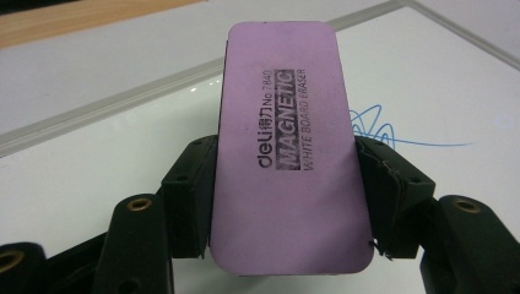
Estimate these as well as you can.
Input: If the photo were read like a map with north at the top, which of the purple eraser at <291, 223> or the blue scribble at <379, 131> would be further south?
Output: The purple eraser
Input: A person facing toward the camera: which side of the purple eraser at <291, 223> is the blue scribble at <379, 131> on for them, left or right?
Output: Left
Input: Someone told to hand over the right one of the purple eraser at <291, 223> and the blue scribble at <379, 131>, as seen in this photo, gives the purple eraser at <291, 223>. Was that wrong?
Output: Yes
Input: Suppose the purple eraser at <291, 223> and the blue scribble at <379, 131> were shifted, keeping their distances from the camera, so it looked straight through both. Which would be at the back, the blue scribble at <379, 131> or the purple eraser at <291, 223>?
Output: The blue scribble
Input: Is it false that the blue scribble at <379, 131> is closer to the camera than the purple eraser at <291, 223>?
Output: Yes
